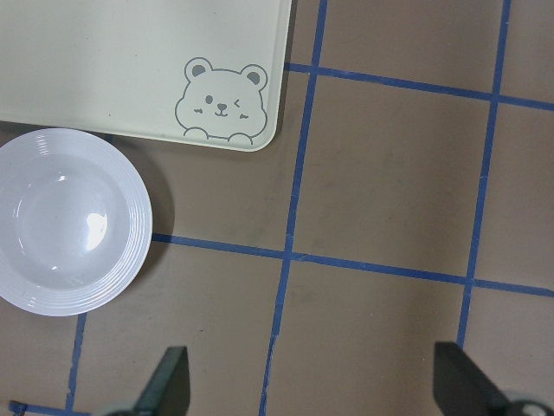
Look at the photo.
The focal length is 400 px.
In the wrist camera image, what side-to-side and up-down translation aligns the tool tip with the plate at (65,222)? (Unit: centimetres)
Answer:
Left 28.0 cm and up 0.2 cm
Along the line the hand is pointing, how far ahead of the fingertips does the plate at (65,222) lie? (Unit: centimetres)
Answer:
34.4 cm
